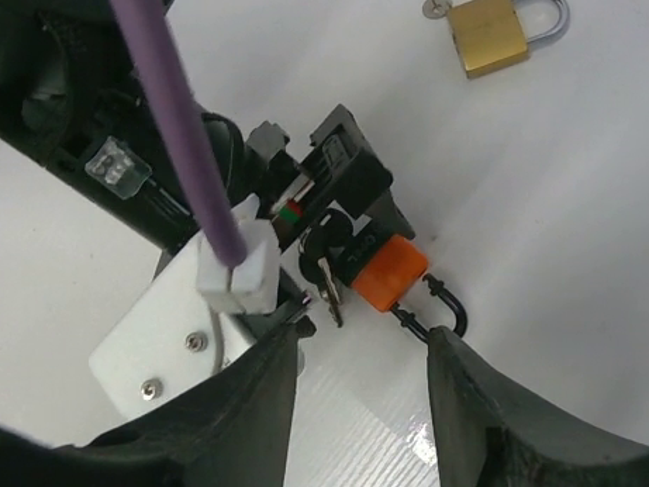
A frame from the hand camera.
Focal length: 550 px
the padlock located at (489, 33) lateral side relative to the gripper - right
the key located at (438, 3) L/R of the fingertips - right
jaw tips to the key located at (438, 3) forward along the gripper's pointing direction - 293 mm
the padlock located at (489, 33) offset from the fingertips along pointing direction - 250 mm
